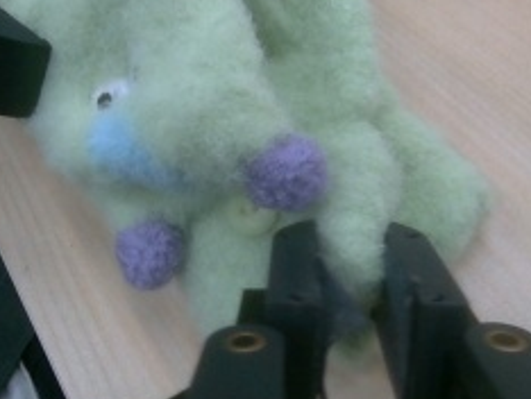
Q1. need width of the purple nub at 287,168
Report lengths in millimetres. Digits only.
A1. 14

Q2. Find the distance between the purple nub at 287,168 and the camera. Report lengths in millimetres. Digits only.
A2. 85

